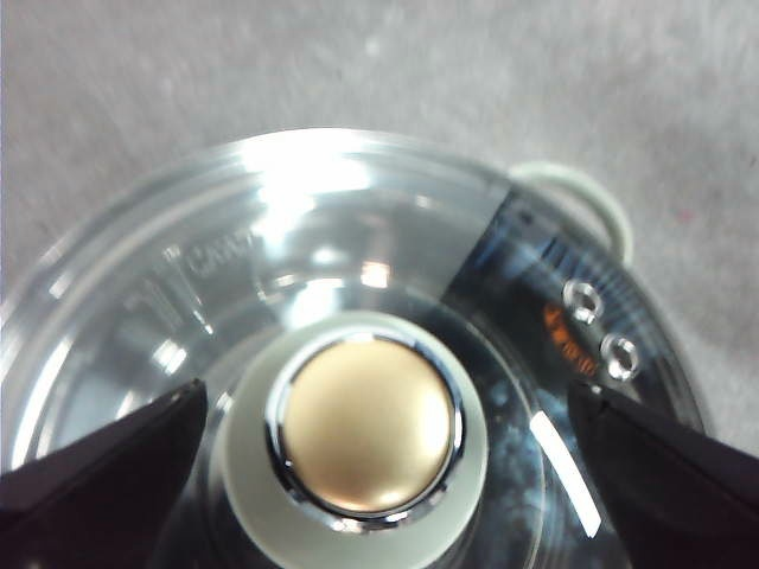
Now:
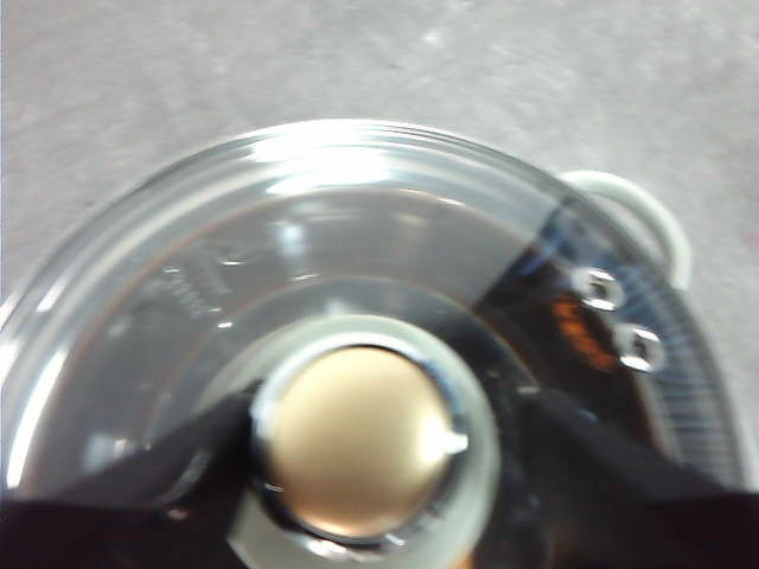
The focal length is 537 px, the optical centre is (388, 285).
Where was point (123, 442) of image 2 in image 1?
hidden
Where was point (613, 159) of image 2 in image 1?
[553, 151]
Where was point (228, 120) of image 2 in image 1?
[180, 136]
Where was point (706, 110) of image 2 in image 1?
[630, 101]
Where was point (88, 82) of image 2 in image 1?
[31, 107]
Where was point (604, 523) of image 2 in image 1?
on the gripper
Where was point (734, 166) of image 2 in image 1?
[661, 150]
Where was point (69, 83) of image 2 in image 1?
[11, 110]
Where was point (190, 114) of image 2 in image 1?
[140, 133]
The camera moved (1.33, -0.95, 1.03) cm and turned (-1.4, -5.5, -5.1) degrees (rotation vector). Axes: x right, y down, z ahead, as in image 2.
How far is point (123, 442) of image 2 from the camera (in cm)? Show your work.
Same point in image 1: hidden, so can't triangulate
Estimated depth ≈ 16.4 cm
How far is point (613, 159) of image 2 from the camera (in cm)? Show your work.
Same point in image 1: (553, 151)
Lens distortion: small
With the camera's turn undone = (553, 151) rotated by (1.4, 5.5, 5.1) degrees = (625, 150)
Parallax in x = 625 − 613 = 12 px
Pixels from centre = 625 − 388 = 237 px
Depth = (focal length × move right − pixels from centre × move ahead) ÷ parallax = (537 × 1.33 − 237 × 1.03) ÷ 12 = (714.21 − 244.11) ÷ 12 = 470.1 ÷ 12 = 39.2 cm
